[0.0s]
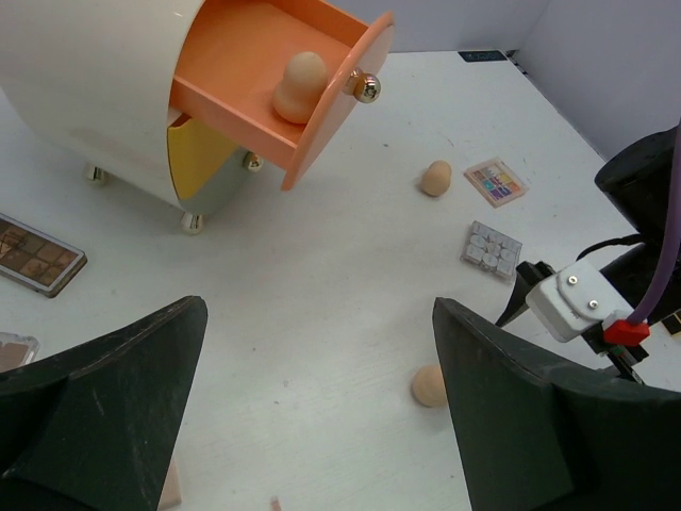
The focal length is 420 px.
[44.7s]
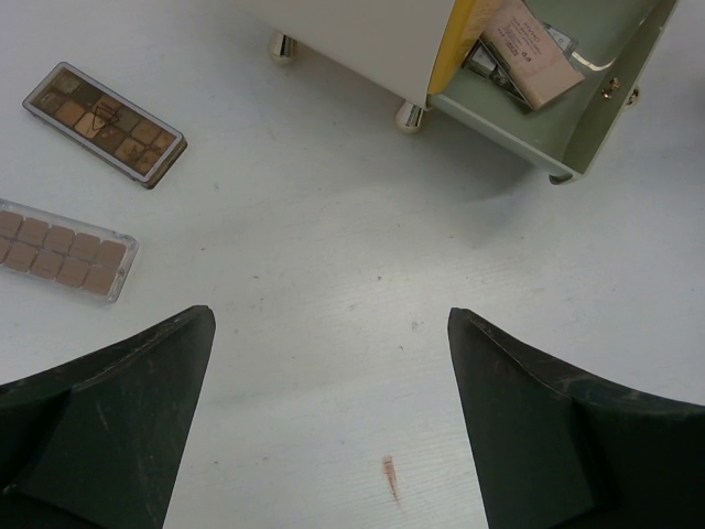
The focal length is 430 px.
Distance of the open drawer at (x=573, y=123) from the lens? 351 millimeters
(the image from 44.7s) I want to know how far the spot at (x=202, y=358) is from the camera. 140 millimeters
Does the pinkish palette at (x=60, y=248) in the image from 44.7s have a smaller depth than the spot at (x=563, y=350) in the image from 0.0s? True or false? true
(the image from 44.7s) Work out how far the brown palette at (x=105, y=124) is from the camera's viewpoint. 350 millimeters
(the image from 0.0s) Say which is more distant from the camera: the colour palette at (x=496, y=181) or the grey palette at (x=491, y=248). the colour palette
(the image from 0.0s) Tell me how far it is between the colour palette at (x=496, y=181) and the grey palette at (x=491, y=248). 137 millimeters
